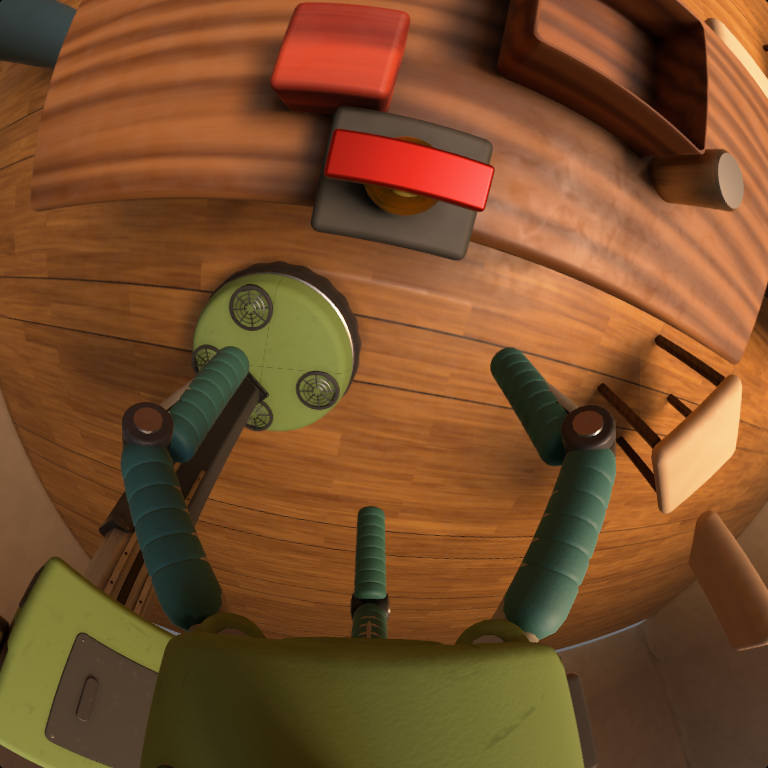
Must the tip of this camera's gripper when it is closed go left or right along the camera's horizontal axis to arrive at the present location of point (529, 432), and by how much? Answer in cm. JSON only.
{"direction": "right", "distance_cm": 4.5}

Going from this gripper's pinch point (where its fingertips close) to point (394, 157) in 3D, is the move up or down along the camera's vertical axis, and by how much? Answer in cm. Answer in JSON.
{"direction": "up", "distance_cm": 14.7}

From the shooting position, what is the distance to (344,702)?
0.02 metres

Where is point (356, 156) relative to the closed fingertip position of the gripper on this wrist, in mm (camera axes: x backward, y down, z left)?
(-28, -147, 10)

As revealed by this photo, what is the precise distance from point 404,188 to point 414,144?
2.9cm

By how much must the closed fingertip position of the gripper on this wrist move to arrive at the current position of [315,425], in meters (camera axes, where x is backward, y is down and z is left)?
(-1.219, 0.159, 0.283)

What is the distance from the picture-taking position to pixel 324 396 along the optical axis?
3.279 feet

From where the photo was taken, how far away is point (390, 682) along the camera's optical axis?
0.03 meters

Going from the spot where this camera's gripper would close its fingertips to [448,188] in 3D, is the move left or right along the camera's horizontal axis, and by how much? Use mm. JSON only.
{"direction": "right", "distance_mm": 44}

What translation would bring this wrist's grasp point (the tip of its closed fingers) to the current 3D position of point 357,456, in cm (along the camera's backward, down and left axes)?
(-130.5, 30.8, 11.3)

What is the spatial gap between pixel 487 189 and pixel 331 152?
95mm

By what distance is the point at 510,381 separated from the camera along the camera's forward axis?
0.318 feet

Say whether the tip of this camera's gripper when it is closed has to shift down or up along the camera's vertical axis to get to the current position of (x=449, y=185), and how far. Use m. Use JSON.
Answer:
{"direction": "up", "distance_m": 0.133}

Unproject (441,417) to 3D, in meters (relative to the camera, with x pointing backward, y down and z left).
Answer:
(-1.342, 0.140, -0.240)

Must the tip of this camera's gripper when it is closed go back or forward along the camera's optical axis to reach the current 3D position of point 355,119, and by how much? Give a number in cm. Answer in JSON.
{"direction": "forward", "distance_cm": 6.1}

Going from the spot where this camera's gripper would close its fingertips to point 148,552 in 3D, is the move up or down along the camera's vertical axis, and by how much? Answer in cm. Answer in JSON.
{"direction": "down", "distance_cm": 1.7}

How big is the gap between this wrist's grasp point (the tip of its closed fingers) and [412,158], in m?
0.15

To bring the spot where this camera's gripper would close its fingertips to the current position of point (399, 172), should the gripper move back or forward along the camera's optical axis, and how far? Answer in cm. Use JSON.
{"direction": "forward", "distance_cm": 3.3}

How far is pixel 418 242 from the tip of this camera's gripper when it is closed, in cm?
17.2
